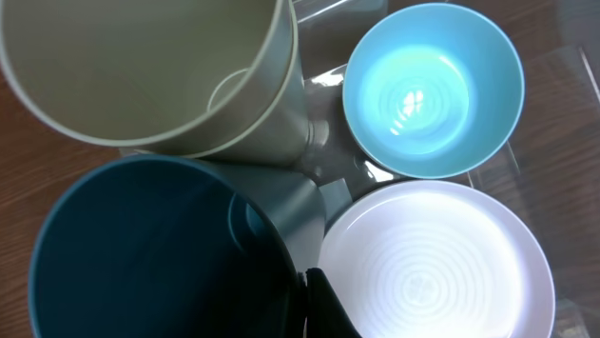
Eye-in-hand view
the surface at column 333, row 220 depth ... 28.2 cm
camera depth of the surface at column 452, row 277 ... 25.7 cm
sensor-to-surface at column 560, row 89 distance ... 26.5 cm
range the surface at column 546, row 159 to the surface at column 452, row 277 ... 13.4 cm
